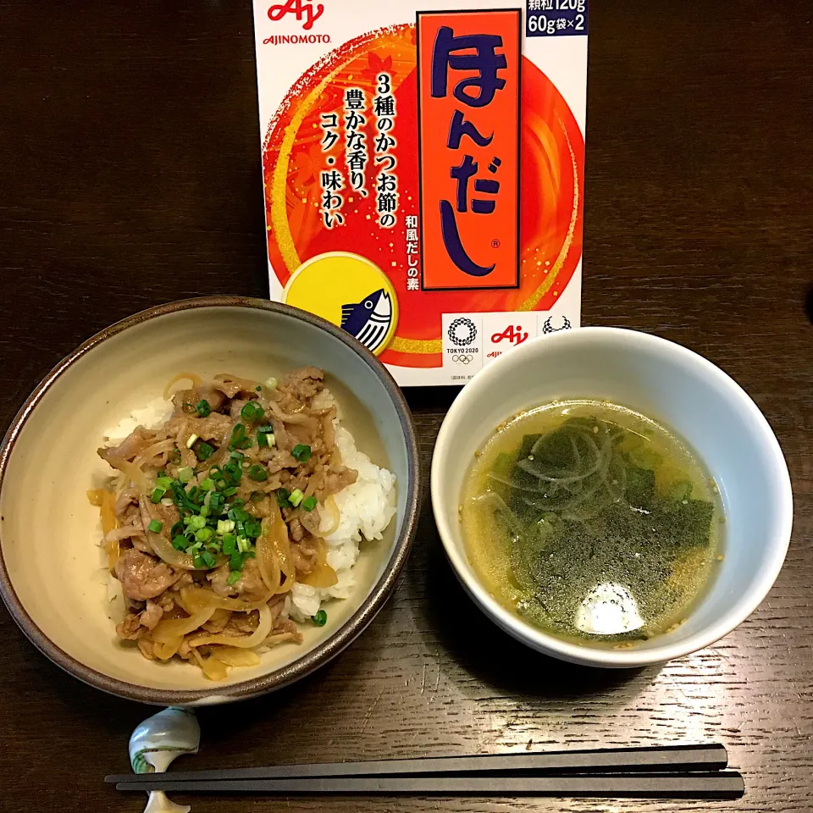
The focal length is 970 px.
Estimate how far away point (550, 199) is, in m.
0.391
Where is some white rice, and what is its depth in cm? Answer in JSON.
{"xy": [351, 505], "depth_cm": 35.5}
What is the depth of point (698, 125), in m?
0.404
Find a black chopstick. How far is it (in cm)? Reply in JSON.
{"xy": [480, 783], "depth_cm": 34.2}
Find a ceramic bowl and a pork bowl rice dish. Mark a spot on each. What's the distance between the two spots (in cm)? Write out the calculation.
Ceramic bowl: pixel (663, 401), depth ≈ 35.9 cm
Pork bowl rice dish: pixel (235, 517), depth ≈ 34.2 cm
Gap across the image ≈ 16.1 cm
Depth gap = 35.9 - 34.2 = 1.7 cm
Straight-line distance = sqrt(gap across the image^2 + depth gap^2) = sqrt(16.1^2 + 1.7^2) = 16.2 cm
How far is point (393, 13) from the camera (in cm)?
38.3
